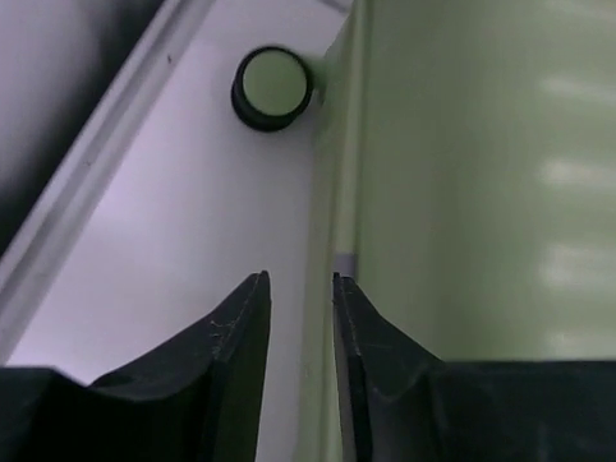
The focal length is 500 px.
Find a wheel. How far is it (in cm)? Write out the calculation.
Pixel: (271, 93)
Endpoints: (240, 118), (299, 59)
Apparent size = sqrt((299 - 240)^2 + (118 - 59)^2) = 83 px
True size ≈ 6.3 cm
Depth = focal length * true size / apparent size = 500 * 6.3 / 83 = 38.0 cm
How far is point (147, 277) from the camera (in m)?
0.346
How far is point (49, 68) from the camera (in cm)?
35.0
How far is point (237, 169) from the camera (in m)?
0.376
